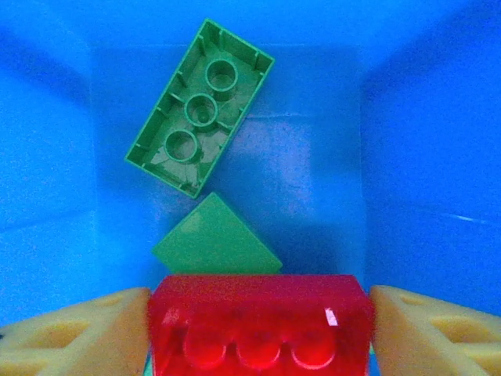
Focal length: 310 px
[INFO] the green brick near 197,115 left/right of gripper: left
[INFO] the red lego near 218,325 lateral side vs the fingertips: left
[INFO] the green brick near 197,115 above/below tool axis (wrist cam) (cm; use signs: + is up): 4.2
